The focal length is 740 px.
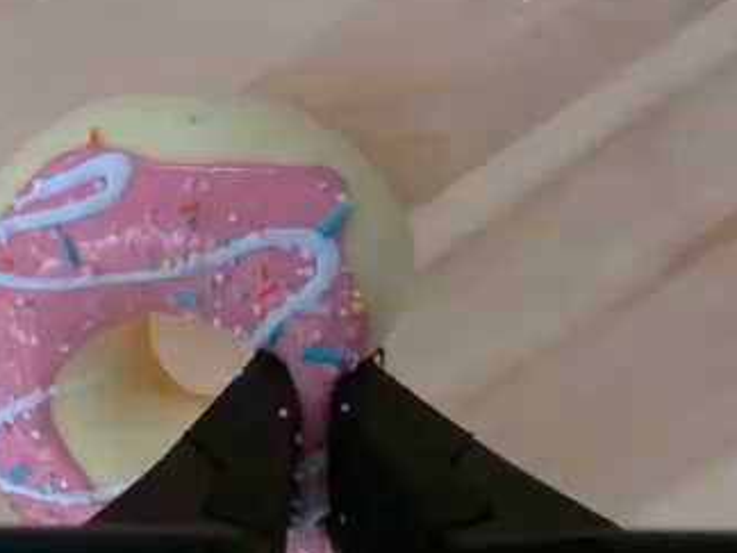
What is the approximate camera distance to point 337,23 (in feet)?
0.542

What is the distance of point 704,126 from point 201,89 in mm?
112

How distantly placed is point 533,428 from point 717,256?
0.057 meters

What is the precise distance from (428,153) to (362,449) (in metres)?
0.103

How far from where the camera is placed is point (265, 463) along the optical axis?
0.227ft

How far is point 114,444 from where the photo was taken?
103mm

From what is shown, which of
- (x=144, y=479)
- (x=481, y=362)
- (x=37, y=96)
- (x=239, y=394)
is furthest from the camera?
(x=481, y=362)

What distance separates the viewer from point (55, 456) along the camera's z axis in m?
0.099

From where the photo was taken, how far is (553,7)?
16.8cm

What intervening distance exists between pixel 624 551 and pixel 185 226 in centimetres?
6.6

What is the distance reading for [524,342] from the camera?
18.4 centimetres

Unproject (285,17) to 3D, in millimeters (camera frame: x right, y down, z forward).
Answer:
(-19, -59, 164)

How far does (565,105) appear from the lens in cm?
17.3

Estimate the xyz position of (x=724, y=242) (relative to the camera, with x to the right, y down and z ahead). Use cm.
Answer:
(7.9, -0.8, 18.2)

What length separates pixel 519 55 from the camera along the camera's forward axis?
0.170 metres

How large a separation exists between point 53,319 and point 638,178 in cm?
13.4

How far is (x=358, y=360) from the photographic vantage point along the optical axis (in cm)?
9.7

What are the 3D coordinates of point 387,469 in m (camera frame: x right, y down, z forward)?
(0.002, 0.019, 0.075)

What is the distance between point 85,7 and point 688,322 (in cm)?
15.8

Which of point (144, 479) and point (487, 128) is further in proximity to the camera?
point (487, 128)

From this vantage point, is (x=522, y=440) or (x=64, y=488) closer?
(x=64, y=488)

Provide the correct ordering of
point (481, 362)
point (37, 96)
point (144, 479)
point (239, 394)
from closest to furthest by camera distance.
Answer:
point (144, 479)
point (239, 394)
point (37, 96)
point (481, 362)

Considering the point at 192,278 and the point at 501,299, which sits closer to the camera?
the point at 192,278
